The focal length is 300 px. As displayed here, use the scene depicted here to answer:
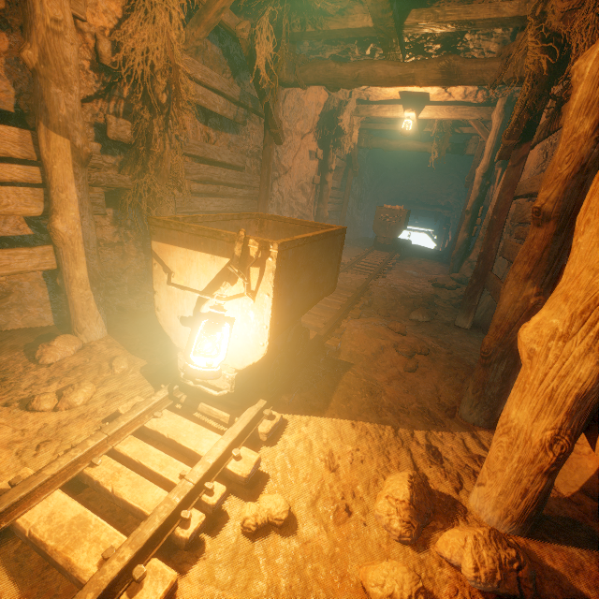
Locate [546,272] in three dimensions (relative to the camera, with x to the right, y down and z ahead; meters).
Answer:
(1.93, -0.21, 2.34)

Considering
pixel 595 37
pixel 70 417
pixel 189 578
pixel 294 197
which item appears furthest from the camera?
pixel 294 197

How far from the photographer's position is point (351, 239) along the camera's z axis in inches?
576

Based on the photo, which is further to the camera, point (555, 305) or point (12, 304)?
point (12, 304)

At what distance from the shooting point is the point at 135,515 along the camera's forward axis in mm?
1685

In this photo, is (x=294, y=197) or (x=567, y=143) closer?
(x=567, y=143)

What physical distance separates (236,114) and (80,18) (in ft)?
8.28

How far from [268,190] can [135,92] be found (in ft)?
9.62

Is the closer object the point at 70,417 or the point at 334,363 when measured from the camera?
the point at 70,417

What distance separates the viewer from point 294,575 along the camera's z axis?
1596 millimetres

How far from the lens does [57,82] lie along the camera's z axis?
254 centimetres

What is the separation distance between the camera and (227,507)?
1887mm

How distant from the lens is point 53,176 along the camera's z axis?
2.74 m

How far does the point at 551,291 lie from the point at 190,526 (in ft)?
9.83

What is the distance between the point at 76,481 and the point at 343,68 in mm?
6324

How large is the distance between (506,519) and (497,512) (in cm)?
5

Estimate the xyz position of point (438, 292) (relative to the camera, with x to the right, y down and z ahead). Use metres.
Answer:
(3.24, -0.16, 6.98)

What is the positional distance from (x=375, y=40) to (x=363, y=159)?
891 cm

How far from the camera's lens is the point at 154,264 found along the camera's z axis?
2.16m

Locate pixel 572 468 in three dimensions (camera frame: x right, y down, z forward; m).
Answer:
(2.00, 1.24, 2.19)

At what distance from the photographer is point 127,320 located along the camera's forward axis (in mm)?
3922

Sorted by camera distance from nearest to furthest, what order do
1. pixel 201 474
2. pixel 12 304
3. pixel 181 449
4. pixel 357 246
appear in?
pixel 201 474
pixel 181 449
pixel 12 304
pixel 357 246

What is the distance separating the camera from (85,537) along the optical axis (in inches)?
58.6
